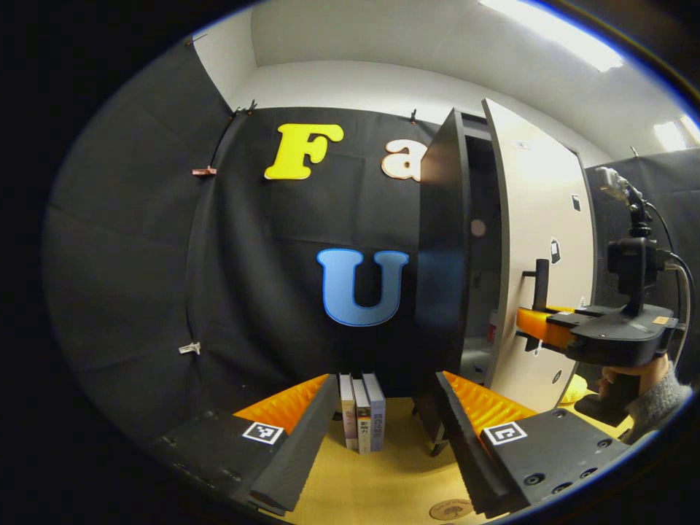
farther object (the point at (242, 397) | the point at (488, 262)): the point at (242, 397)
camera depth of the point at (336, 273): 80.1 centimeters
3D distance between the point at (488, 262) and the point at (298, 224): 65.7 centimeters
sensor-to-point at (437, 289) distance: 48.1 centimeters
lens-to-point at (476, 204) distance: 64.7 centimeters
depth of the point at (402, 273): 81.2 centimeters
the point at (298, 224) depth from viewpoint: 80.5 centimeters
